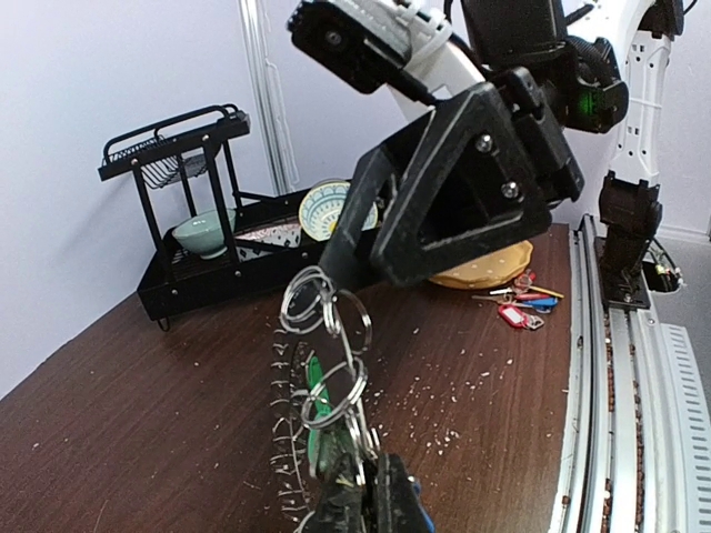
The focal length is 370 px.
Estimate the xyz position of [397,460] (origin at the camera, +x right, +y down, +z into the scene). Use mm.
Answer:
(8, 46, 87)

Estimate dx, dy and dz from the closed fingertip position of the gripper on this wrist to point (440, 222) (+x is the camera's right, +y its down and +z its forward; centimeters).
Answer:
(3.2, -7.6, 6.9)

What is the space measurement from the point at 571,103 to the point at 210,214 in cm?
62.2

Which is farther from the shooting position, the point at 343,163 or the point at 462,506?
the point at 343,163

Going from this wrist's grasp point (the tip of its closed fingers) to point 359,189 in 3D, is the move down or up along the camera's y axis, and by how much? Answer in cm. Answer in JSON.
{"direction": "up", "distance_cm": 9.0}

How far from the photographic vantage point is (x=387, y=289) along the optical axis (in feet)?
1.70

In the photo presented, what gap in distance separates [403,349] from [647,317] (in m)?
0.32

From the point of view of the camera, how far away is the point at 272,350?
433mm

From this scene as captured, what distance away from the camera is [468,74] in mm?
152

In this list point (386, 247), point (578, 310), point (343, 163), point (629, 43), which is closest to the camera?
point (386, 247)

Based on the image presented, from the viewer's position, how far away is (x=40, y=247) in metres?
0.44

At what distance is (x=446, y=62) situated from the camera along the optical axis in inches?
5.96

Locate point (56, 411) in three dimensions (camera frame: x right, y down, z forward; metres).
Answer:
(-0.410, 0.177, 0.354)

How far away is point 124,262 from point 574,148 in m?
0.85

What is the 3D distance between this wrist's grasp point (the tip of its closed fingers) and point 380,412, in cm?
25.6

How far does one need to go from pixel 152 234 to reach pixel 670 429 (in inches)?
24.33

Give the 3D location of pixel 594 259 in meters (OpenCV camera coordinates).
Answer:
(0.358, -0.029, 0.513)

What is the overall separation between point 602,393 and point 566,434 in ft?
0.23

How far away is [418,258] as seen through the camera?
0.411 ft

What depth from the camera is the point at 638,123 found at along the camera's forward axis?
34.2 cm

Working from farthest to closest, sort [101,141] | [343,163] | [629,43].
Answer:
[343,163] > [101,141] > [629,43]

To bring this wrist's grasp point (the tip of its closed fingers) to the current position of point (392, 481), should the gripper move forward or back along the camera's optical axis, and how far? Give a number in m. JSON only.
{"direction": "back", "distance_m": 0.017}

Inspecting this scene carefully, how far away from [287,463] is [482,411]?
0.604ft

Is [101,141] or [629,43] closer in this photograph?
[629,43]

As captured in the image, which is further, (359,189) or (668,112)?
(668,112)

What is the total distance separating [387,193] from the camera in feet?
0.56

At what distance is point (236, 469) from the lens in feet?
0.96
